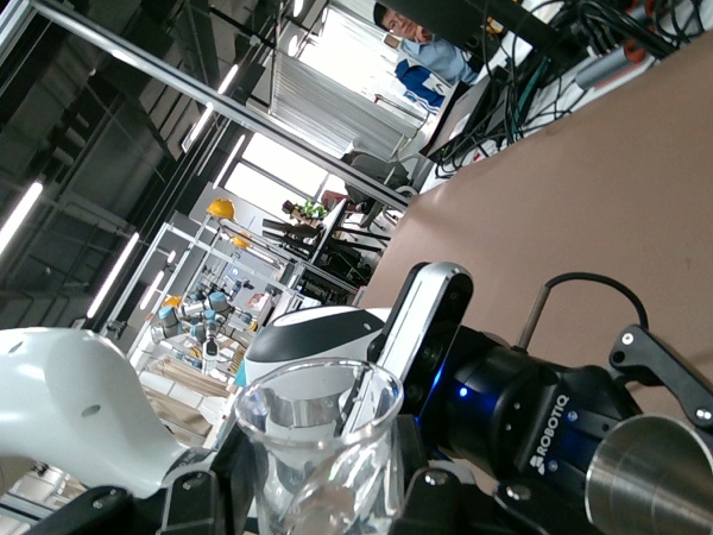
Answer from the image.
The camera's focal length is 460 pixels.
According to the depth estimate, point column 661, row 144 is 44.3 cm from the camera.
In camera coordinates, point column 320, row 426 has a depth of 17.1 cm.
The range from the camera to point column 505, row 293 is 58.1 cm.
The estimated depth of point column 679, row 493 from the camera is 14.8 cm.
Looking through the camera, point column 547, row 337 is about 45.9 cm away.
